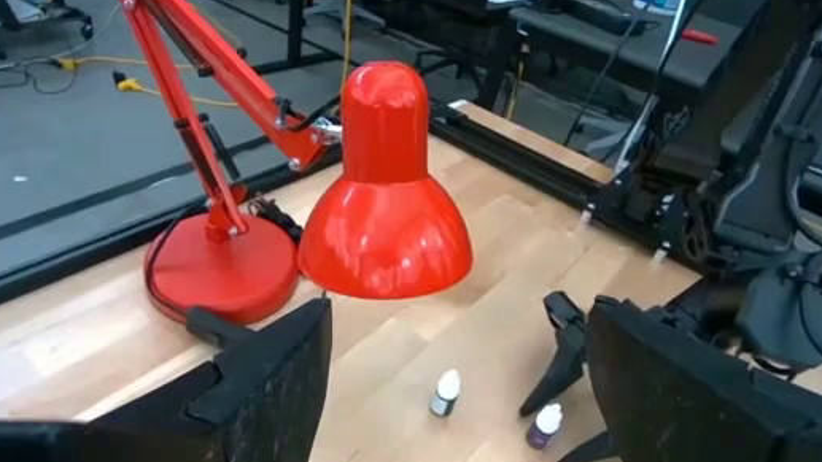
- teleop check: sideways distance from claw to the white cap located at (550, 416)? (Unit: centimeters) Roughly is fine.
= 11 right
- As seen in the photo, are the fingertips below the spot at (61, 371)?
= no
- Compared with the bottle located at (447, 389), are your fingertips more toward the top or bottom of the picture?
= top
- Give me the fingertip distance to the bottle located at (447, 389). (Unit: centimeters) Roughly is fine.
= 33
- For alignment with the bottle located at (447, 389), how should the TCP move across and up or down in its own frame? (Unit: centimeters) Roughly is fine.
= 3 right, 21 down
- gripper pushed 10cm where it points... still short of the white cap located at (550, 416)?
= yes
